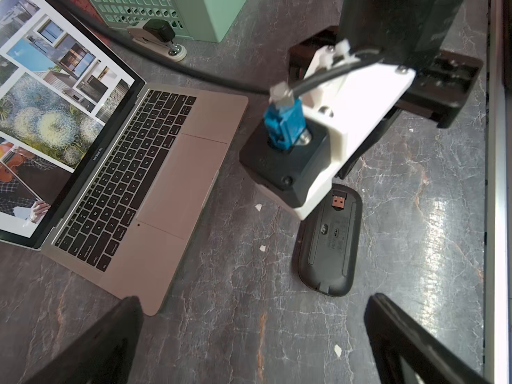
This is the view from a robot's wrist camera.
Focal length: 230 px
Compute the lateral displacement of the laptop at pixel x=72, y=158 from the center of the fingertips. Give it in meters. 0.281 m left.
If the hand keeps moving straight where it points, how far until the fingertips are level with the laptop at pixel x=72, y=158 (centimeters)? 27.1 cm.
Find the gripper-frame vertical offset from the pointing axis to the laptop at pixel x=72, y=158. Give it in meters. 0.057 m down.
